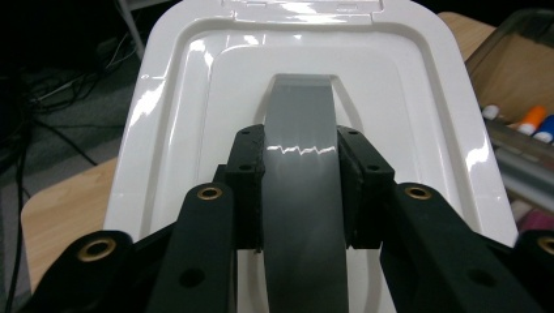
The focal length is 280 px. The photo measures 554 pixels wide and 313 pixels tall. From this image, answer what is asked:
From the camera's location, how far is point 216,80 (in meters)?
0.153

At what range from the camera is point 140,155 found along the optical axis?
0.121 metres

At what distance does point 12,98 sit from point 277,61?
1.661 m

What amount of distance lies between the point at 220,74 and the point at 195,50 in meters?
0.023

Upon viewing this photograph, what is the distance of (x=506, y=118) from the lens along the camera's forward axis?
37.8 centimetres

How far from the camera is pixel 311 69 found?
0.158 metres

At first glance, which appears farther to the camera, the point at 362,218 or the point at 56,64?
the point at 56,64

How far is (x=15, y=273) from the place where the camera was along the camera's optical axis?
920mm

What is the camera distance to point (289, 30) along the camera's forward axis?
16.5cm

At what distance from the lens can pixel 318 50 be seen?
162 mm

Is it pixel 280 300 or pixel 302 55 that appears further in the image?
pixel 302 55

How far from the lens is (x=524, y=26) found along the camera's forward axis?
1.031ft

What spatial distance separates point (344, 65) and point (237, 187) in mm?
109

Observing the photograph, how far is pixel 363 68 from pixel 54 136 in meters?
1.598

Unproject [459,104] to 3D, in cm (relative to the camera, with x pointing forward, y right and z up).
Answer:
(14.1, 9.1, 2.6)

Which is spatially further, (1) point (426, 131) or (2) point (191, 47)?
(2) point (191, 47)

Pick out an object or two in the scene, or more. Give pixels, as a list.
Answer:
- grey handle [301,189]

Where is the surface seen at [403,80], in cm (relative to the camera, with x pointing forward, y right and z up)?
(15.3, 6.8, 4.2)
